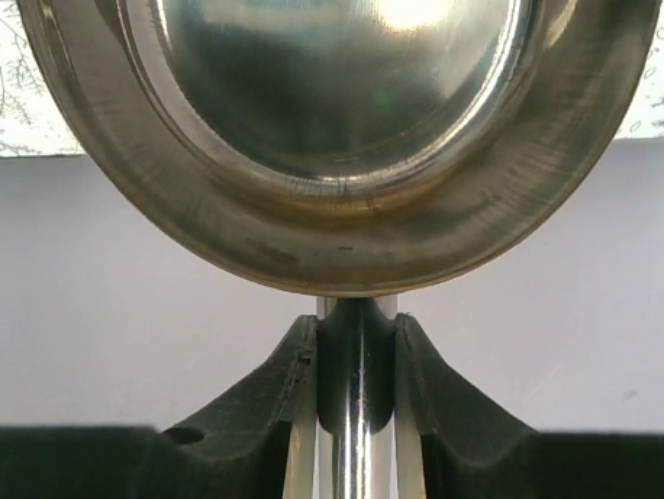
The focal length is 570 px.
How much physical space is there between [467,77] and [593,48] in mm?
27

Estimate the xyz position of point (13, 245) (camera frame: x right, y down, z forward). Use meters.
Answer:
(-0.218, -0.003, 0.401)

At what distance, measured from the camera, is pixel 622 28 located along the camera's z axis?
11.3 centimetres

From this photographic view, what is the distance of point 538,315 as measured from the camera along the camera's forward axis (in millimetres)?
364

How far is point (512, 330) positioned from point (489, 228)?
0.264 metres

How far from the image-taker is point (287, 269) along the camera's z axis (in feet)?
0.384

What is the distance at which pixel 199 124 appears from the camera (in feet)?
0.415

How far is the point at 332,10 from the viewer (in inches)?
4.75

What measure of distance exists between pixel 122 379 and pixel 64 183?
0.478ft

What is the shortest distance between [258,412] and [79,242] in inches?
14.12

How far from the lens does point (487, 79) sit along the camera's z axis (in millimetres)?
124

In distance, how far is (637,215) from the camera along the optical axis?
0.379 meters

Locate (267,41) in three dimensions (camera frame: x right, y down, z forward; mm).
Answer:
(-14, -45, 123)

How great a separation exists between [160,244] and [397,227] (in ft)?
0.974

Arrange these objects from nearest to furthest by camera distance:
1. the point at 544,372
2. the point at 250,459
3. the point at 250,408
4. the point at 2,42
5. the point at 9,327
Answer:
the point at 250,459 < the point at 250,408 < the point at 2,42 < the point at 544,372 < the point at 9,327

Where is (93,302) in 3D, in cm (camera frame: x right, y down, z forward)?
(-15.6, 3.5, 38.3)

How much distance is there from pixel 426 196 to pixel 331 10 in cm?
4.5

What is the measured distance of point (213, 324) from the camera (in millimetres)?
373

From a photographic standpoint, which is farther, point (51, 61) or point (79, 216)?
point (79, 216)

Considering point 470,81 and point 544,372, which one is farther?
point 544,372

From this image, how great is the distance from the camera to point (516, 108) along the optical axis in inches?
4.86

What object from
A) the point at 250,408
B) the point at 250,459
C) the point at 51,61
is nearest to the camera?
the point at 250,459

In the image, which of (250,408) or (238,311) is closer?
(250,408)
